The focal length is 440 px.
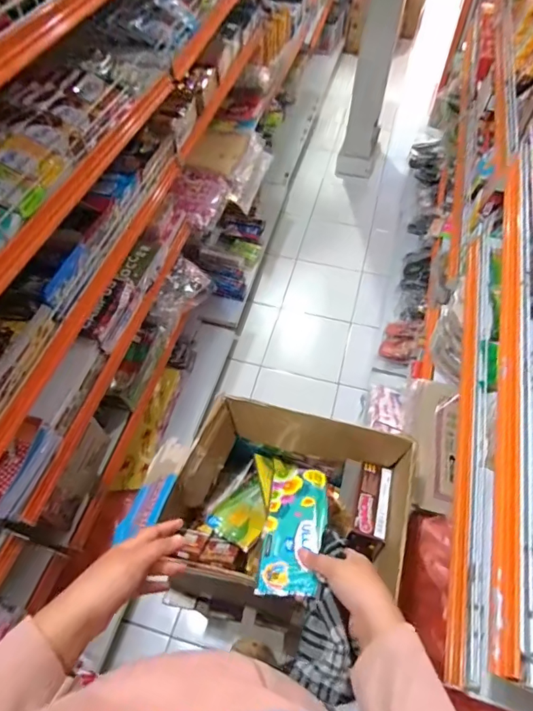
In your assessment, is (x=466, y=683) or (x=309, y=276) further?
(x=309, y=276)

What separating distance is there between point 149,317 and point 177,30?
67.1 centimetres

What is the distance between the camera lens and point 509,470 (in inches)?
20.38

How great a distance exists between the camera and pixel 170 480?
2.198 feet

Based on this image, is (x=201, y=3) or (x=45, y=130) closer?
(x=45, y=130)

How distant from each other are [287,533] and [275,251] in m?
1.550

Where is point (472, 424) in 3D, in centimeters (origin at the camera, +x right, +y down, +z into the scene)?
(35.2, 11.8, 75.5)

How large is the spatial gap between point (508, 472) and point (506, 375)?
141 mm

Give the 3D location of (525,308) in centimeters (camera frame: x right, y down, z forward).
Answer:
(36.5, -6.6, 62.1)

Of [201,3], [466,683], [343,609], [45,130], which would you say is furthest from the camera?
[201,3]

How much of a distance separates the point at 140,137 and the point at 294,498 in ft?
2.932

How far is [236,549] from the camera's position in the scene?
709mm

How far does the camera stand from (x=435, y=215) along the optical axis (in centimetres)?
160.6

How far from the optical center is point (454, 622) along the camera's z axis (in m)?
0.611

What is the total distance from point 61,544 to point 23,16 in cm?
95.9

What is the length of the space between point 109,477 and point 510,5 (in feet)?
5.635

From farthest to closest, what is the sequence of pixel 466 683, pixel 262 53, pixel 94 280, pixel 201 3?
pixel 262 53, pixel 201 3, pixel 94 280, pixel 466 683

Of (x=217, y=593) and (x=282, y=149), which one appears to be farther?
(x=282, y=149)

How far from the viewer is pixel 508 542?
473mm

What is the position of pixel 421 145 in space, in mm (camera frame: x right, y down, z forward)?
(792, -1073, 2255)

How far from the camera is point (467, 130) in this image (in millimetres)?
1501

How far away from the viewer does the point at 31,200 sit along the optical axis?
67.4cm

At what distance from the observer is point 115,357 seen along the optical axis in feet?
3.367
